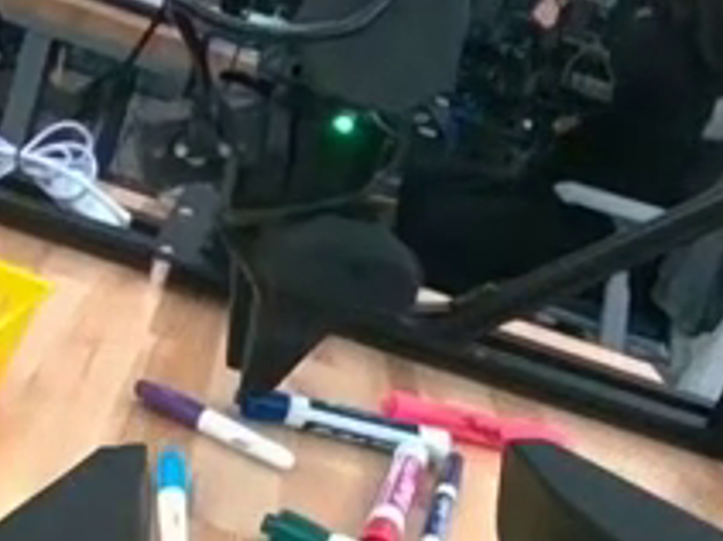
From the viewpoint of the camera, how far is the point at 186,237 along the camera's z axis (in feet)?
2.499

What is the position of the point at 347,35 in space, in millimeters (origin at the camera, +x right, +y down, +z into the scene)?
(-6, -85, 409)

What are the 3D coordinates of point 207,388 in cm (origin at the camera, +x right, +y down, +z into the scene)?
(-8.6, 6.5, 60.6)

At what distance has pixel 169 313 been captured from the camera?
69.4cm

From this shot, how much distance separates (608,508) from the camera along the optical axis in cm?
9.1

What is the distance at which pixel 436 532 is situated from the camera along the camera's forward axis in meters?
0.529

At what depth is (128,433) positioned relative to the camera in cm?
52.4

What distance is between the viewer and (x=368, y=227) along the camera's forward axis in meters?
0.447

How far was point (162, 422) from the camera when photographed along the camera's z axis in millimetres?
546

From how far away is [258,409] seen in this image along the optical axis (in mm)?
585

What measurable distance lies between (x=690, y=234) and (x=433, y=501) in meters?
0.296

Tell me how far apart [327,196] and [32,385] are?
19.6cm

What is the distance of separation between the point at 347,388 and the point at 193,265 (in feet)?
0.463

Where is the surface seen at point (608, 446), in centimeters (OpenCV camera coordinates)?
(15.8, 11.6, 74.5)

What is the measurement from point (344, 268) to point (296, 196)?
34mm

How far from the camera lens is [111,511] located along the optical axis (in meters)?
0.085
